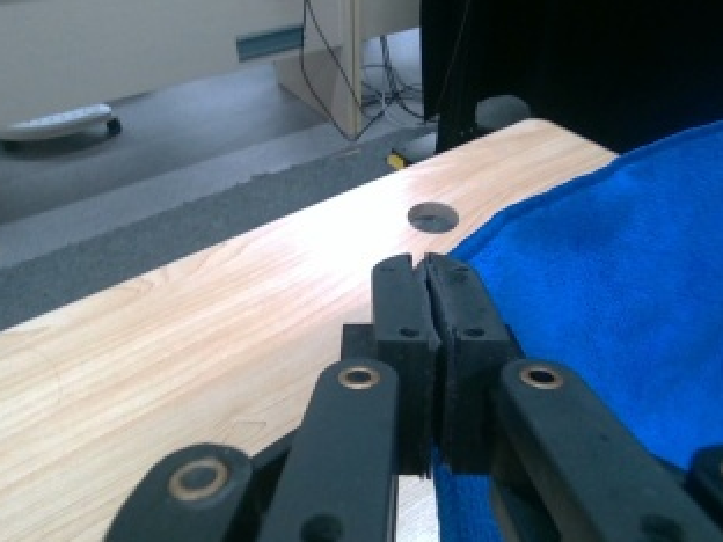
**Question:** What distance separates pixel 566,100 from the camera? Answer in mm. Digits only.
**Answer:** 1395

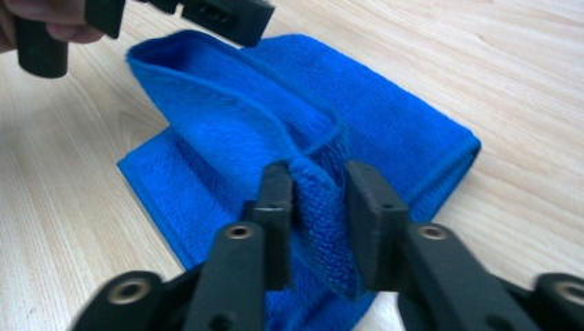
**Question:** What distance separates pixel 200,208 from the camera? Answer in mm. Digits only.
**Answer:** 148

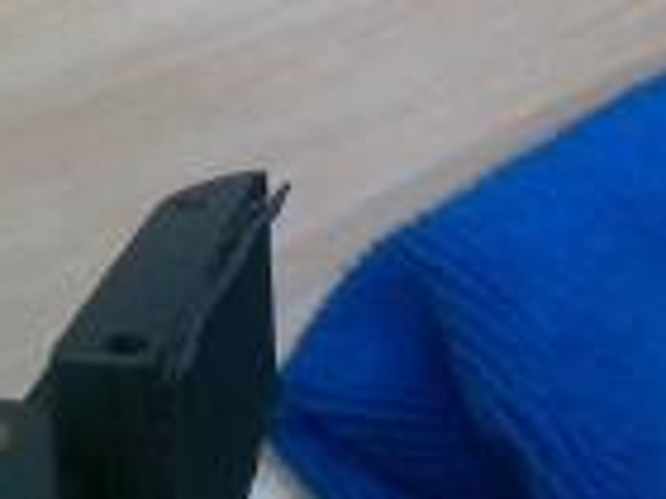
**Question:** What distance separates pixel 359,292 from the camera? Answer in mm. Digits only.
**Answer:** 143

